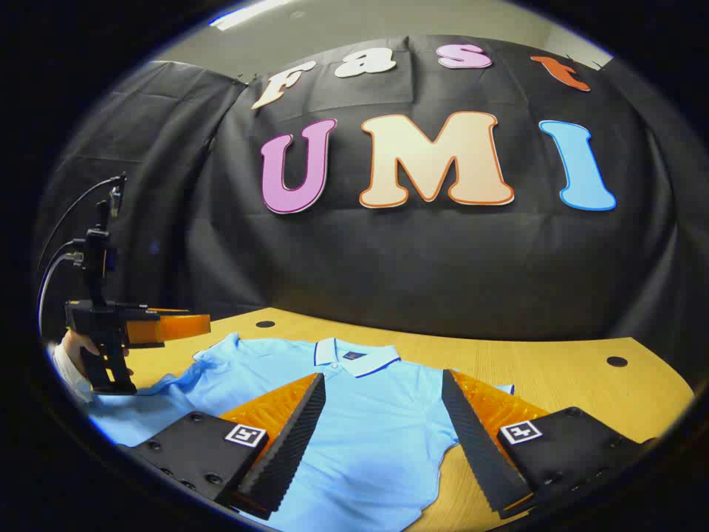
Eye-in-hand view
Work out how far point x=231, y=192 is from the camera's viewpoint. Report lengths in centimetres. Use a full sentence.

The distance between the camera and point x=231, y=192 comes out to 74 cm.

Given point x=469, y=372 and point x=477, y=389, return the one farther from the camera. Use a full sentence.

Checking point x=469, y=372 against point x=477, y=389, the farther from the camera turns out to be point x=469, y=372.

Which lies at a shorter distance from the camera: point x=235, y=207 or point x=523, y=312? Use a full sentence.

Comparing point x=235, y=207 with point x=523, y=312, the nearer to the camera is point x=523, y=312.

How far does the camera sit from point x=432, y=377? Report lengths in centimetres. Use a full sentence.

The z-distance from the camera to point x=432, y=377 is 33 cm.

How far off is point x=528, y=377 from whoever took this picture? Report lengths in centimetres. Use a full sentence.

The distance from the camera to point x=528, y=377 is 27 cm.

